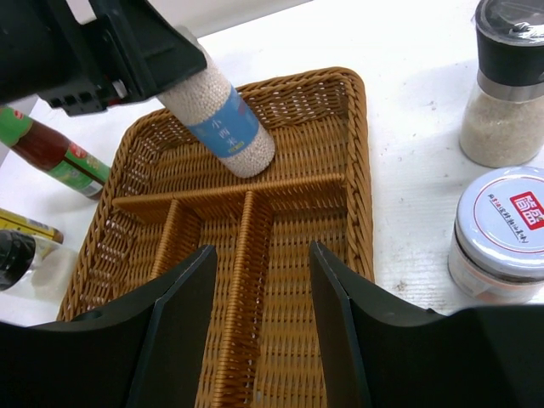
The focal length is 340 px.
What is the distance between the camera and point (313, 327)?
0.275 m

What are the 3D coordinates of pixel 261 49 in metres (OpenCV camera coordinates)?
(-0.018, -0.230, 0.487)

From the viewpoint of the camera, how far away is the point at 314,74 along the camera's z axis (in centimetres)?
33.1

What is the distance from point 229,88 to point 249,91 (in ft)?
0.250

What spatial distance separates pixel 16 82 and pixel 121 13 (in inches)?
2.65

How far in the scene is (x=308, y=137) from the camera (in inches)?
14.27

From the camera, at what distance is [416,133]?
1.075 ft

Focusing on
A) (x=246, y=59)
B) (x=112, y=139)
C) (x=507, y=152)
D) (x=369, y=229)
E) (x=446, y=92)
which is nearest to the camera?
(x=369, y=229)

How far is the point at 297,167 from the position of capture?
0.353 m

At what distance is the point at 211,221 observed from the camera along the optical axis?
0.367 meters

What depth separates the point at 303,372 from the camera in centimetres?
26.3

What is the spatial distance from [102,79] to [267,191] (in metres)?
0.155

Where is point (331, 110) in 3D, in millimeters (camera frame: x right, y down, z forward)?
(62, -102, 356)

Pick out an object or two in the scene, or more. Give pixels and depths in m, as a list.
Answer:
- blue-labelled bottle (228,128): 0.298 m
- tray (360,161): 0.263 m
- white-lidded jar (501,231): 0.176 m

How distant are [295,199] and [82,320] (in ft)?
0.818

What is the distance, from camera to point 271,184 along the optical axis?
28.8 cm

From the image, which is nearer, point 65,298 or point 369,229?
point 369,229

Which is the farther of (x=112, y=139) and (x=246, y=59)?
(x=112, y=139)
